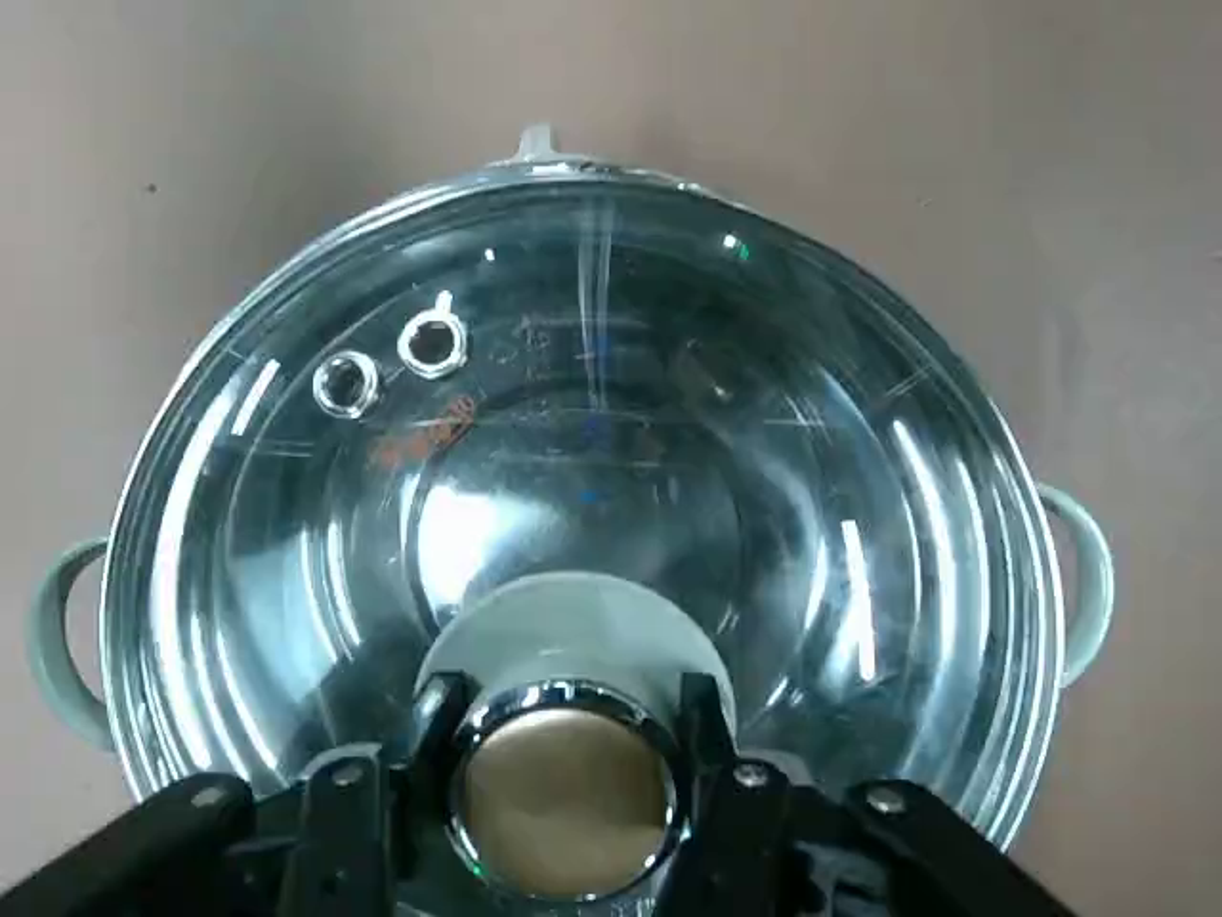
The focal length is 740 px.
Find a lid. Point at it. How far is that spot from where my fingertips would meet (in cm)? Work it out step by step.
Where the fingertips would meet: at (575, 709), depth ≈ 15.6 cm
Lid: at (541, 367), depth ≈ 22.9 cm
Forward = object depth - fingertip depth = 22.9 - 15.6 = 7.3 cm
Right of the fingertips ≈ -1.4 cm
Down from the fingertips ≈ -8.2 cm
Distance = √(forward² + right² + down²) = √(7.3² + (-1.4)² + (-8.2)²) = 11.1 cm
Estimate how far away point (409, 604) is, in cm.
24.6
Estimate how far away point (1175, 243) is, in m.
0.32
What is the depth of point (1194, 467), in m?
0.33
